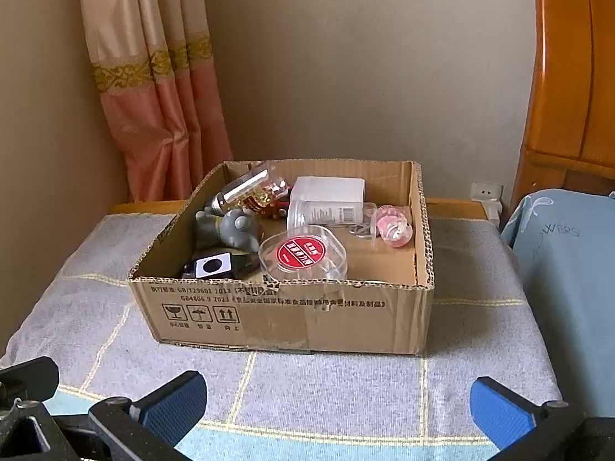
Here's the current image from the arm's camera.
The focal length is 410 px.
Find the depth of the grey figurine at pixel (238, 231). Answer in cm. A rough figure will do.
Roughly 42 cm.

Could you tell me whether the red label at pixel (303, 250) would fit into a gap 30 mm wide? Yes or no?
No

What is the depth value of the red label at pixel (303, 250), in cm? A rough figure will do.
37 cm, roughly.

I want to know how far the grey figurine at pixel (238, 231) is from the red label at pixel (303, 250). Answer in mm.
I get 89 mm.

